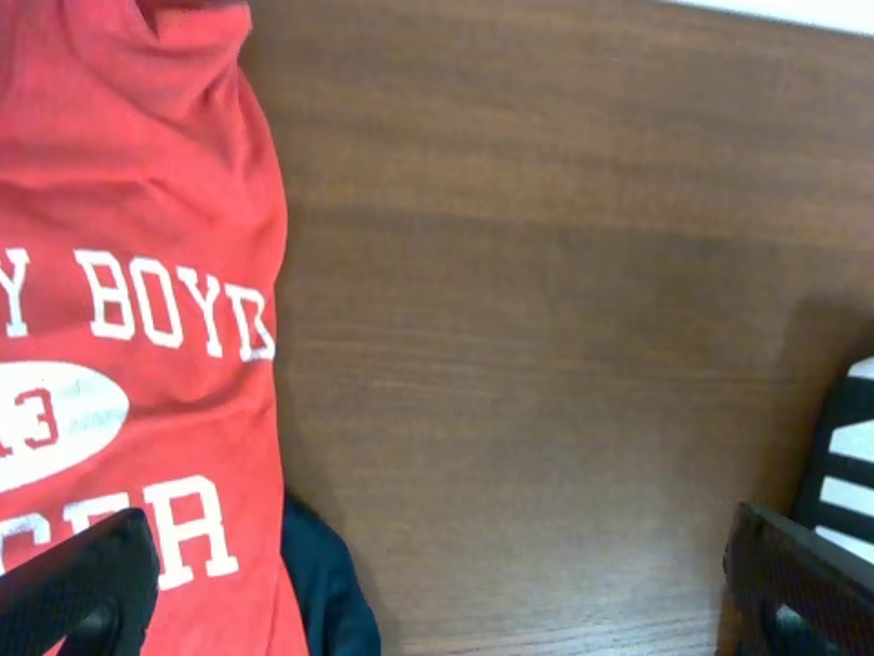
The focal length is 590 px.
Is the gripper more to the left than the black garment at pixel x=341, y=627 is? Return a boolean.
False

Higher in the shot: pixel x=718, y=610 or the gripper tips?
The gripper tips

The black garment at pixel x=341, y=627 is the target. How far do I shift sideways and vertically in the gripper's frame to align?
5.5 cm left and 20.5 cm down

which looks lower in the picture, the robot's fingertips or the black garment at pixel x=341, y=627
The black garment at pixel x=341, y=627

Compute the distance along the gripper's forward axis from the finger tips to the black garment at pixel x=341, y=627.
~13.9 cm

